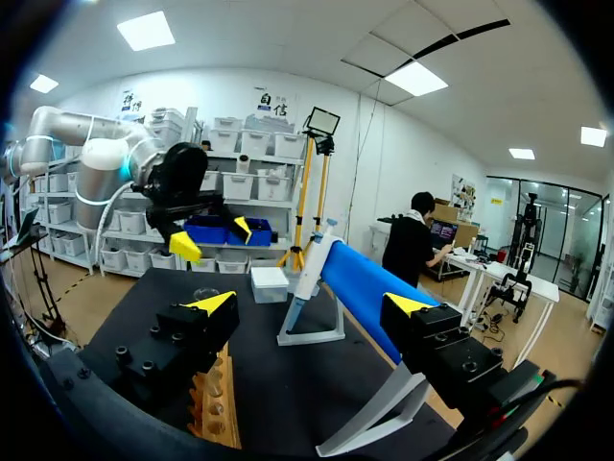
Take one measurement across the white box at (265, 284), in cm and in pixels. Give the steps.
Physical span ≈ 10.8 cm
Edges: (251, 284), (288, 284)
Span in the image = 288 − 251 = 37 px
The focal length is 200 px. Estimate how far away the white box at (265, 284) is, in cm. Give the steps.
Distance = focal length × physical span ÷ span in the image = 200 × 10.8 ÷ 37 = 58.4 cm
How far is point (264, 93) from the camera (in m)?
2.072
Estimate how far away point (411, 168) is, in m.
2.938
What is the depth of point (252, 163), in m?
2.011
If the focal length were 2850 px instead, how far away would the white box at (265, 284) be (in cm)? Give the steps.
Distance = focal length × physical span ÷ span in the image = 2850 × 10.8 ÷ 37 = 831.9 cm
